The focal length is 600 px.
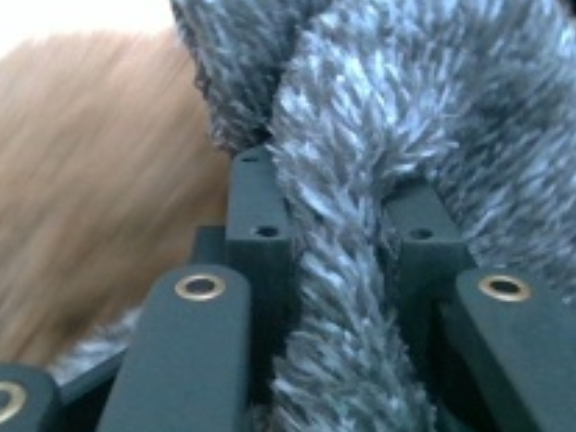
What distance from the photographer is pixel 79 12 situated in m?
0.383

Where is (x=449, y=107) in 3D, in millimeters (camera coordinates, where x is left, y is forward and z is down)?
(-27, 101, -18)

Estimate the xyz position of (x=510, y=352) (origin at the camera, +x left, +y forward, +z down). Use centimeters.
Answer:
(-2.4, 6.6, 1.5)

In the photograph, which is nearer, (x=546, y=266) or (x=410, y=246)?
(x=410, y=246)

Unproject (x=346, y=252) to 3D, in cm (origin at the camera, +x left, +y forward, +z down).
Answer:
(-0.8, 8.7, 0.5)

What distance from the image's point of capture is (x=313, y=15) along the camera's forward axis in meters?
0.107

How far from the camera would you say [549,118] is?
0.350 feet

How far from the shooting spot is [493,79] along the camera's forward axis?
10.3cm

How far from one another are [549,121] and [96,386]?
3.38 inches

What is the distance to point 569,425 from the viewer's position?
5.6cm

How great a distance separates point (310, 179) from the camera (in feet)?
0.297

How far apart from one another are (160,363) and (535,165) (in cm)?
7.6

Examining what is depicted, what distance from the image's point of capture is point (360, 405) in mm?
79

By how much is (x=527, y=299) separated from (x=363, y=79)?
0.136 feet

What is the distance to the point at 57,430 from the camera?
64mm

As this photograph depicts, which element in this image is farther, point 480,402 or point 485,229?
point 485,229

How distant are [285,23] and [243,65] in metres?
0.011

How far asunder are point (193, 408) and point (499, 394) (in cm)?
3.2

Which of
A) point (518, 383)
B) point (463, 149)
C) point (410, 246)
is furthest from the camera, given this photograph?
point (463, 149)

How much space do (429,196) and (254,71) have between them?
0.132 ft

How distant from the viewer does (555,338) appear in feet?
0.220

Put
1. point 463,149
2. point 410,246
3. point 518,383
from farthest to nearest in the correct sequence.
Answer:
point 463,149
point 410,246
point 518,383

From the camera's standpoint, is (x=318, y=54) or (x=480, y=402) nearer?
(x=480, y=402)
